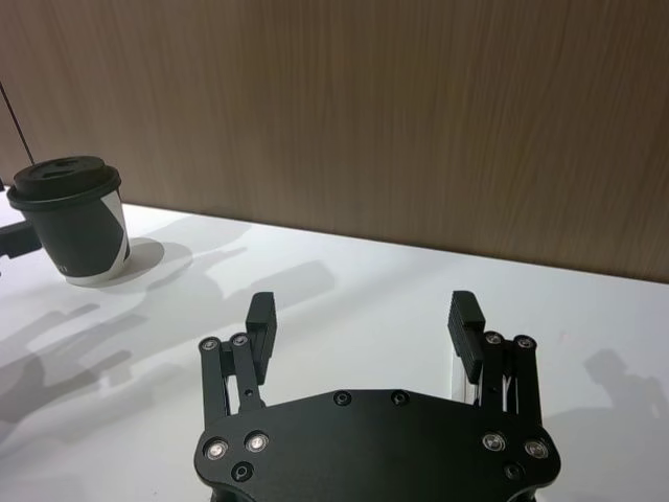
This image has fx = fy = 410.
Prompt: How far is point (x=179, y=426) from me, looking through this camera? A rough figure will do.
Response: 27 centimeters or so.

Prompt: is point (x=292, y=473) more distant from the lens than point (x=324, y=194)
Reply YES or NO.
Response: NO

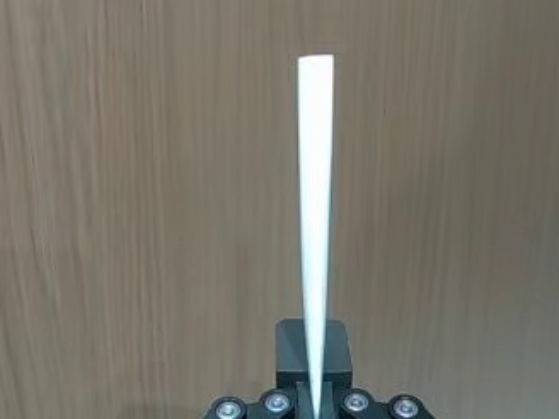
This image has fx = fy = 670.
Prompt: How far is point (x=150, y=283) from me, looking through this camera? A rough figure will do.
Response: 24 centimeters or so.

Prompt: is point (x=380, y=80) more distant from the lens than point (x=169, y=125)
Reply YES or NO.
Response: YES

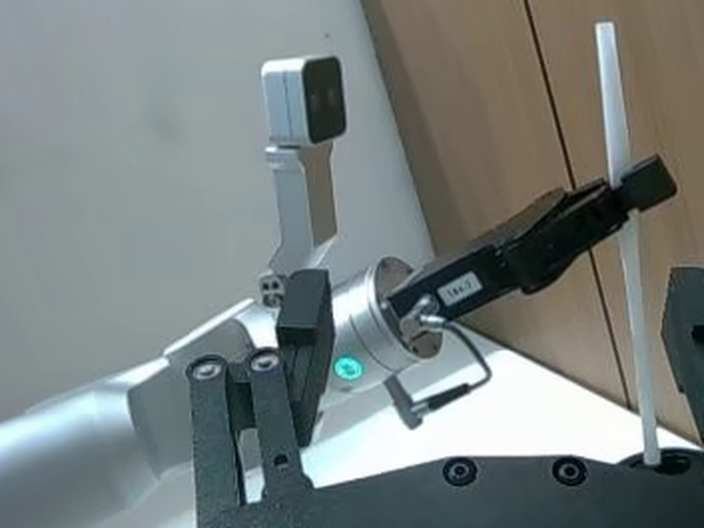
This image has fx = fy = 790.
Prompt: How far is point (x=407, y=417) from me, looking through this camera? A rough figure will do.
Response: 42 centimeters or so.

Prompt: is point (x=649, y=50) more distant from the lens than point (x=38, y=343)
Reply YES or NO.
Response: NO

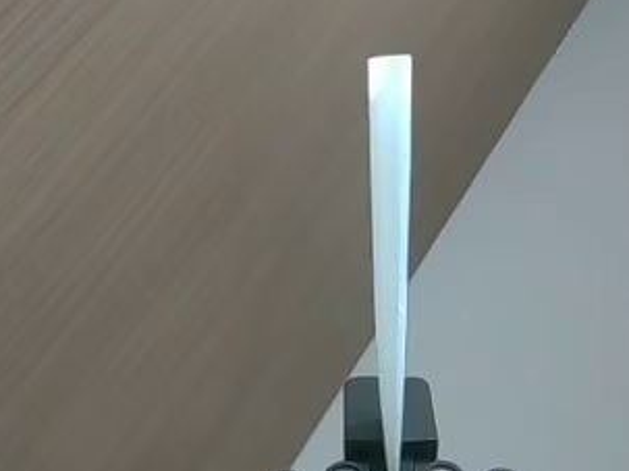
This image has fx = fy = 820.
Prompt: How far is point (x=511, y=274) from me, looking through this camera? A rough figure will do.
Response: 84 centimeters or so.

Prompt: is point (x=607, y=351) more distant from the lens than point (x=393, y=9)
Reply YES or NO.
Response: YES

